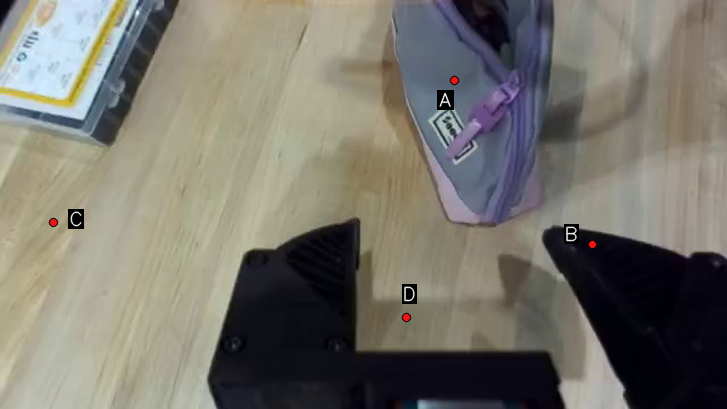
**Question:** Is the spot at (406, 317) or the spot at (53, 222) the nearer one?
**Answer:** spot at (406, 317)

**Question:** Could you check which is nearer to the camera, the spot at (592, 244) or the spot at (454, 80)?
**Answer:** spot at (592, 244)

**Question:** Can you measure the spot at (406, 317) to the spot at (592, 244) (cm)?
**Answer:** 15.1

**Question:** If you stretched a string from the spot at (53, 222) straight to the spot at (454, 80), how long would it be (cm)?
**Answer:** 35.1

